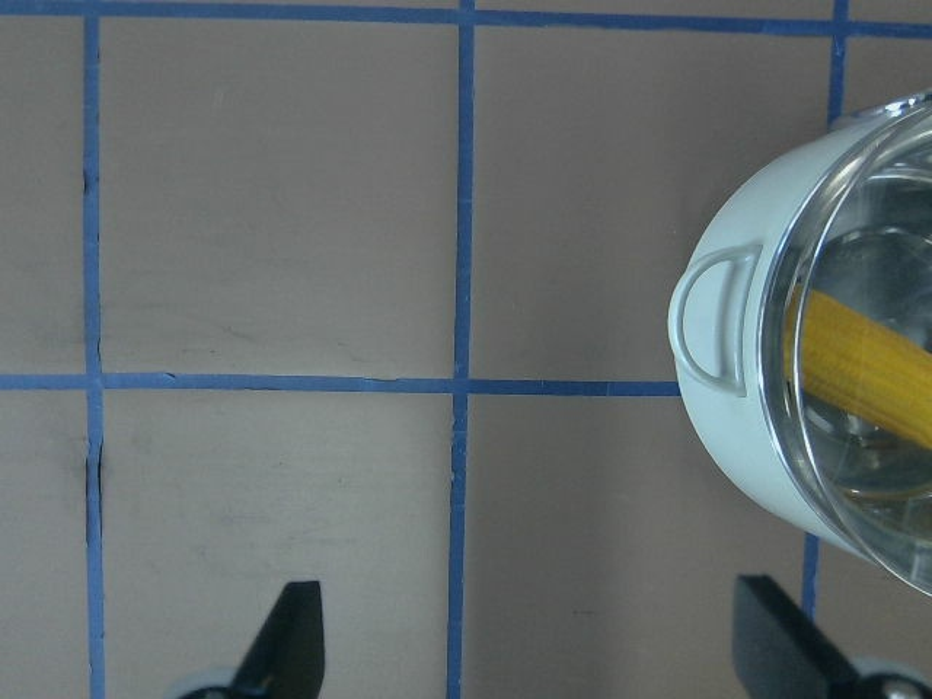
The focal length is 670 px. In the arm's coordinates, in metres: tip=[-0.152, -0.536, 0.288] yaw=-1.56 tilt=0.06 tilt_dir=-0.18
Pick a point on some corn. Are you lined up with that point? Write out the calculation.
Corn: at (862, 367)
Spot straight below the gripper: (484, 420)
Offset right in the image ≈ 0.209 m
Offset up in the image ≈ 0.038 m
Image right, in the arm's axes = (cos(yaw), sin(yaw)) = (cos(-1.56), sin(-1.56)) = (0.011, -1.000)
Image up, in the arm's axes = (-sin(yaw), cos(yaw)) = (1.000, 0.011)
Move = offset right × image right + offset up × image up = 0.209 × (0.011, -1.000) + 0.038 × (1.000, 0.011) = (0.040, -0.209) m
New position = tip + move = (-0.152, -0.536) + (0.040, -0.209) = (-0.112, -0.745) m
Length of the move = √(0.040² + (-0.209)²) = 0.213 m
Lined up (within 0.02 m)? 0.213 ≥ 0.02, so no
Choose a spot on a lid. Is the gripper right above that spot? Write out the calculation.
Lid: at (846, 316)
Spot straight below the gripper: (484, 420)
Offset right in the image ≈ 0.198 m
Offset up in the image ≈ 0.066 m
Image right, in the arm's axes = (cos(yaw), sin(yaw)) = (cos(-1.56), sin(-1.56)) = (0.011, -1.000)
Image up, in the arm's axes = (-sin(yaw), cos(yaw)) = (1.000, 0.011)
Move = offset right × image right + offset up × image up = 0.198 × (0.011, -1.000) + 0.066 × (1.000, 0.011) = (0.068, -0.197) m
New position = tip + move = (-0.152, -0.536) + (0.068, -0.197) = (-0.084, -0.733) m
Length of the move = √(0.068² + (-0.197)²) = 0.208 m
Lined up (within 0.02 m)? 0.208 ≥ 0.02, so no
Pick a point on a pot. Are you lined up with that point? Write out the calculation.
Pot: at (801, 319)
Spot straight below the gripper: (484, 420)
Offset right in the image ≈ 0.144 m
Offset up in the image ≈ 0.064 m
Image right, in the arm's axes = (cos(yaw), sin(yaw)) = (cos(-1.56), sin(-1.56)) = (0.011, -1.000)
Image up, in the arm's axes = (-sin(yaw), cos(yaw)) = (1.000, 0.011)
Move = offset right × image right + offset up × image up = 0.144 × (0.011, -1.000) + 0.064 × (1.000, 0.011) = (0.066, -0.143) m
New position = tip + move = (-0.152, -0.536) + (0.066, -0.143) = (-0.086, -0.679) m
Length of the move = √(0.066² + (-0.143)²) = 0.157 m
Lined up (within 0.02 m)? 0.157 ≥ 0.02, so no
